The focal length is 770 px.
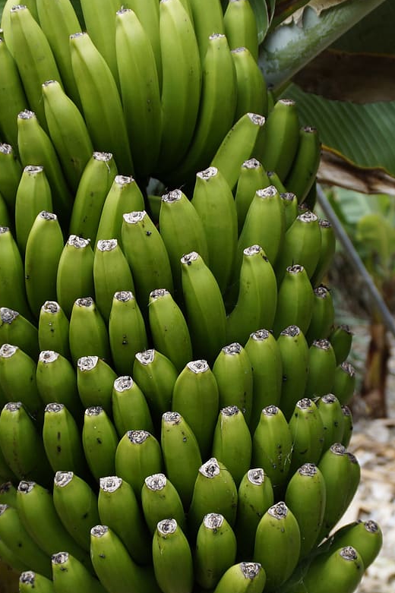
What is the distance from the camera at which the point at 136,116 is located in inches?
36.9

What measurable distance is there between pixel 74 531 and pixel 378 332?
4730 millimetres

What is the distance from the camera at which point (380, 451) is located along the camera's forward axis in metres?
4.69

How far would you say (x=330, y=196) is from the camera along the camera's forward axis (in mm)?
4830

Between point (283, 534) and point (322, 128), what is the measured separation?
0.97 m

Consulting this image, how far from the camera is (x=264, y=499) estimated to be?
0.75 metres

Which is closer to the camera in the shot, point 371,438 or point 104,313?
point 104,313

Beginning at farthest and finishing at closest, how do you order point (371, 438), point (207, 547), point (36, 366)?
point (371, 438) > point (36, 366) > point (207, 547)

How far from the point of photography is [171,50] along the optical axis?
3.08 ft

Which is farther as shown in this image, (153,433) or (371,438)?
(371,438)

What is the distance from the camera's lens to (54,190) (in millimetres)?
936

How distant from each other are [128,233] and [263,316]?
17 cm

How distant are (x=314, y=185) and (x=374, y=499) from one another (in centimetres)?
315

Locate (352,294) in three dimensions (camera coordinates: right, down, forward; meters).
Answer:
(1.39, -0.02, 6.93)

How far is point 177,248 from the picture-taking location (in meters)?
0.85

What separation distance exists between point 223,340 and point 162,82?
0.32 meters

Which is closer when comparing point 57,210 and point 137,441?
point 137,441

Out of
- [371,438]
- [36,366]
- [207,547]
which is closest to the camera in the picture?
[207,547]

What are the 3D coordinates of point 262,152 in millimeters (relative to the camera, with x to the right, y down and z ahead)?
(82, -178, 992)

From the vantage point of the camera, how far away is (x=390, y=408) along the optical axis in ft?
18.9

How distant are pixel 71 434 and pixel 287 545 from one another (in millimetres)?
254

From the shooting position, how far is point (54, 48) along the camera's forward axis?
3.19ft

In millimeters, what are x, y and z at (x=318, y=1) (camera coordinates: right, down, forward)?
(166, -398, 1098)
